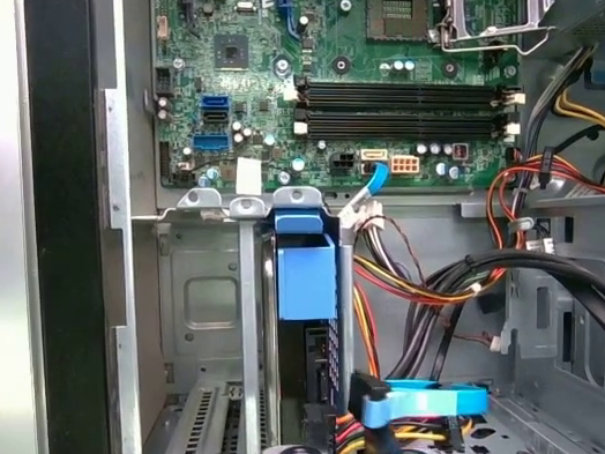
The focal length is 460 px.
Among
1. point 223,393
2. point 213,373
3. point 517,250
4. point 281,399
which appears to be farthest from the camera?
point 213,373

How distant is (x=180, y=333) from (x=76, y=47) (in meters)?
0.219

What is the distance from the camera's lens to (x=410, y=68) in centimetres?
31.4

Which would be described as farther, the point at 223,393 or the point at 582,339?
the point at 582,339

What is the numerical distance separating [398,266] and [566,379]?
125 millimetres

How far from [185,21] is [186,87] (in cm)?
4.3

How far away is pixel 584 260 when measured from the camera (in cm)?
25.9

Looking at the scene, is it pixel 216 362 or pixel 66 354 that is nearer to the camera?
pixel 66 354

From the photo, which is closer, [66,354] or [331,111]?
[66,354]

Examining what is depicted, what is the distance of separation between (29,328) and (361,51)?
0.981 feet

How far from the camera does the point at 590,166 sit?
1.132 ft

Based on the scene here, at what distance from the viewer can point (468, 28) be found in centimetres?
32.1

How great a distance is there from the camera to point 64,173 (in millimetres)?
145

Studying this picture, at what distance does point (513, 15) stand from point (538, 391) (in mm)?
262

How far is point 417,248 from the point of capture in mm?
333

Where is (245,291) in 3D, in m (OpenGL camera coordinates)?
(-0.021, -0.024, -0.171)

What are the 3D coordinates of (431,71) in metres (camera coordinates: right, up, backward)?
(0.090, 0.109, -0.322)

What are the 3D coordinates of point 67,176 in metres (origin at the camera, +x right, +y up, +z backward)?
(-0.074, 0.016, -0.145)

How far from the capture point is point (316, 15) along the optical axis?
316mm

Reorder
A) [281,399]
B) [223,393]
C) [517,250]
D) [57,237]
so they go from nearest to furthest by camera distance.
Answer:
[57,237] < [281,399] < [517,250] < [223,393]

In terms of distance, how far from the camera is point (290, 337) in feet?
0.567

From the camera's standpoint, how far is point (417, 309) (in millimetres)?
284

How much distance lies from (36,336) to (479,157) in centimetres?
33.6
